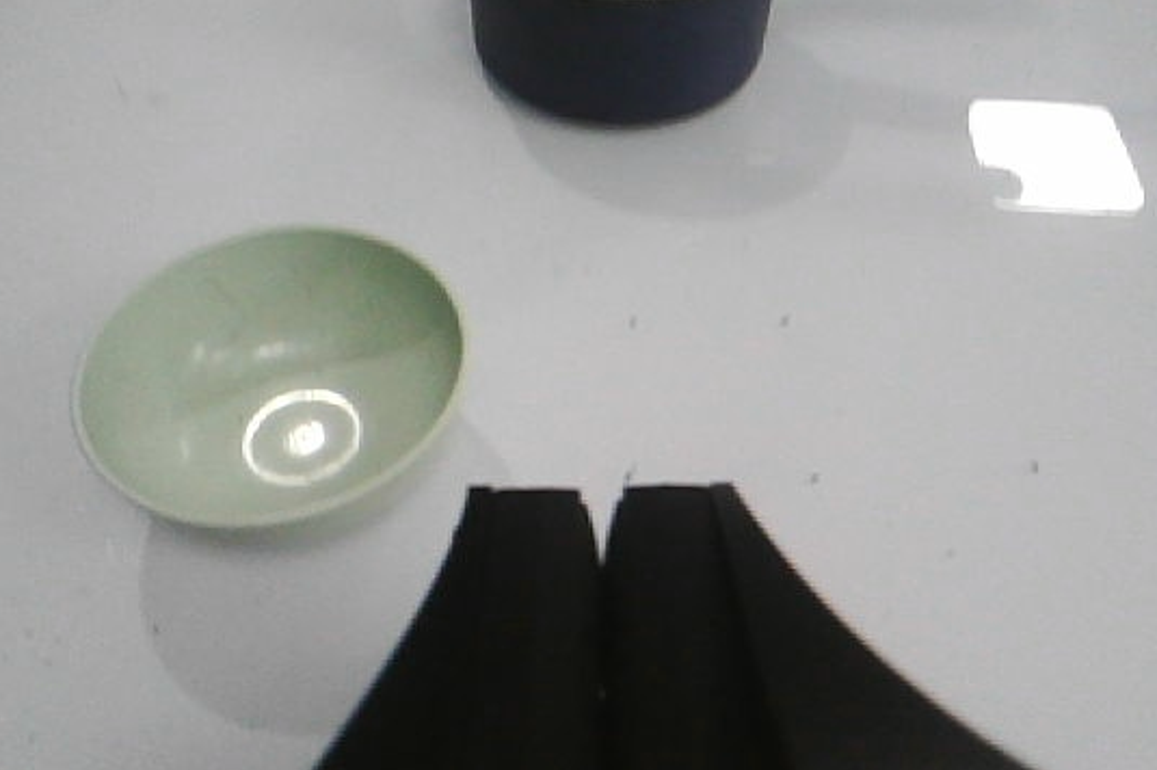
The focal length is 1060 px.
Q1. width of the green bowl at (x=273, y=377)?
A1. 13.7 cm

